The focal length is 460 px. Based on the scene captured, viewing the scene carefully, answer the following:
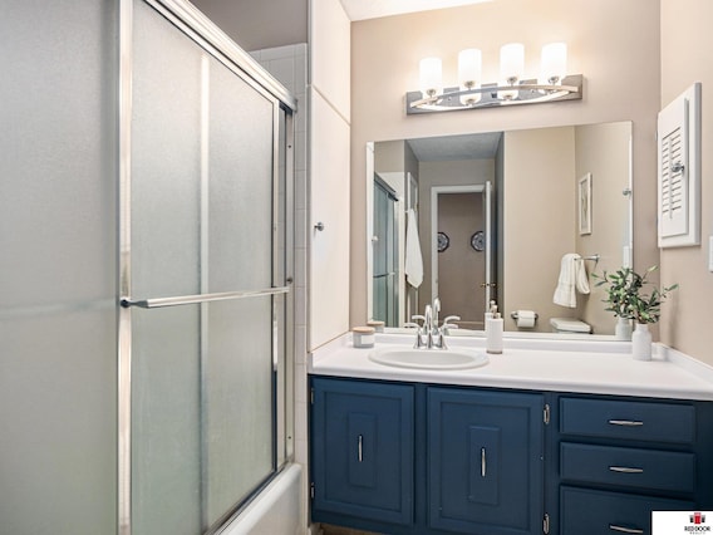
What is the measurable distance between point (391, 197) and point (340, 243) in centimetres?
40

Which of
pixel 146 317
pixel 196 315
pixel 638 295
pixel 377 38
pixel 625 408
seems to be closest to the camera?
pixel 146 317

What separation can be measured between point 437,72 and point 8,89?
2002 mm

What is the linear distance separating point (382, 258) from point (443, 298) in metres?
0.40

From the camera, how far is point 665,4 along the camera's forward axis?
2081mm

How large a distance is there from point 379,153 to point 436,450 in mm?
1529

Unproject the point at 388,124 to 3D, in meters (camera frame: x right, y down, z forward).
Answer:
(0.17, -0.78, 2.51)

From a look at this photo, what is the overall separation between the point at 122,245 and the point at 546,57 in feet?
6.91

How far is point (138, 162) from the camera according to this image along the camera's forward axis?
1093mm

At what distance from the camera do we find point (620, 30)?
7.22 feet

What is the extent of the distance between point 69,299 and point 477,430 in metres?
1.47

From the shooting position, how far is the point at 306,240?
195cm

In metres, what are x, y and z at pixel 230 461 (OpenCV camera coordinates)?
(-0.43, 0.66, 1.54)

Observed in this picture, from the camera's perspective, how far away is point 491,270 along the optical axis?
2.41 meters

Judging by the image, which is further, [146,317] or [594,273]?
[594,273]

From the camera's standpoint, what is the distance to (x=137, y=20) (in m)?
1.09

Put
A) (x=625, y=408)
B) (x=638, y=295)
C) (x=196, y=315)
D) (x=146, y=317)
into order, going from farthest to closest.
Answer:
(x=638, y=295) > (x=625, y=408) > (x=196, y=315) > (x=146, y=317)

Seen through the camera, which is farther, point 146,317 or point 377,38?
point 377,38

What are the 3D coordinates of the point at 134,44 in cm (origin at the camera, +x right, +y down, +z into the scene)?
(-53, -54, 108)

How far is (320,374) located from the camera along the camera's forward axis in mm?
1942

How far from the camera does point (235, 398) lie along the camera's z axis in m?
1.56

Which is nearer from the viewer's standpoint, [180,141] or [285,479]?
[180,141]

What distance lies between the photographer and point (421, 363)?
220 cm
